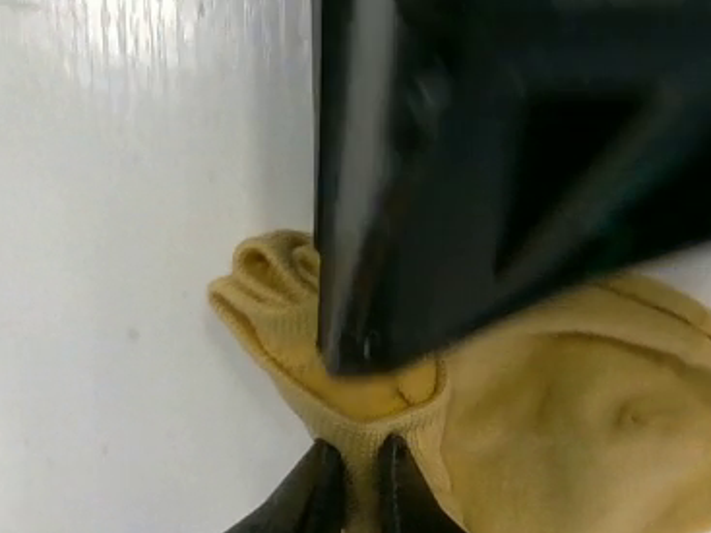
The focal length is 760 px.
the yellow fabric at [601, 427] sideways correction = 4.7 cm to the right
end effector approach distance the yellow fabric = 0.5 cm
